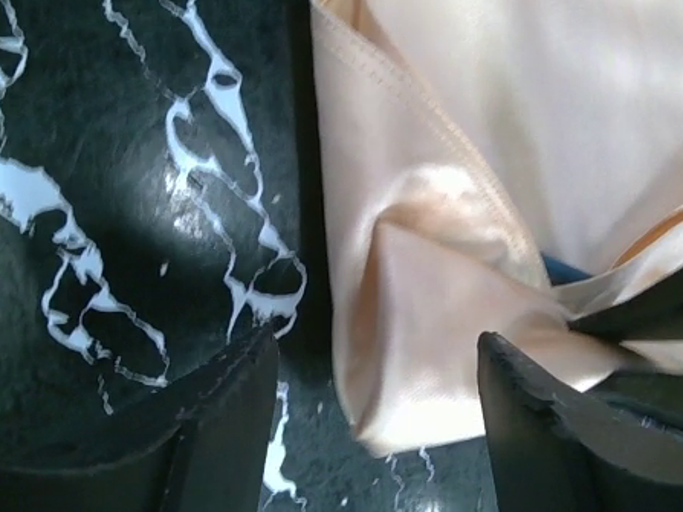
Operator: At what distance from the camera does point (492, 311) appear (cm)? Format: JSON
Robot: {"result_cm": 20}
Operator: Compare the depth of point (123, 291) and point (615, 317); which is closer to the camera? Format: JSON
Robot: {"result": "point (123, 291)"}
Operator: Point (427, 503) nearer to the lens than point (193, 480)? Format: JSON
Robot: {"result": false}
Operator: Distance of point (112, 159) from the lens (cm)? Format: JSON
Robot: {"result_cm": 17}
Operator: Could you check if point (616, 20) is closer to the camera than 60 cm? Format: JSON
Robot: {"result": true}
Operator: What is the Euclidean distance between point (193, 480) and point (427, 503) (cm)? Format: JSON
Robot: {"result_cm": 17}
